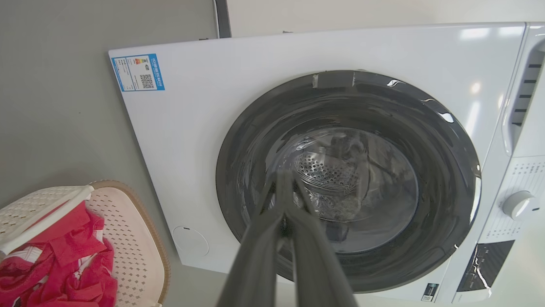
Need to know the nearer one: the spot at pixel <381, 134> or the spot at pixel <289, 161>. spot at pixel <381, 134>
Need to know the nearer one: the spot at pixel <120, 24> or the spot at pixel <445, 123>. spot at pixel <445, 123>
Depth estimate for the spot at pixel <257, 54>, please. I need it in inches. 15.3
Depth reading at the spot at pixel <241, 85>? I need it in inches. 16.3
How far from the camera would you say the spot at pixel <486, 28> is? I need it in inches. 11.7
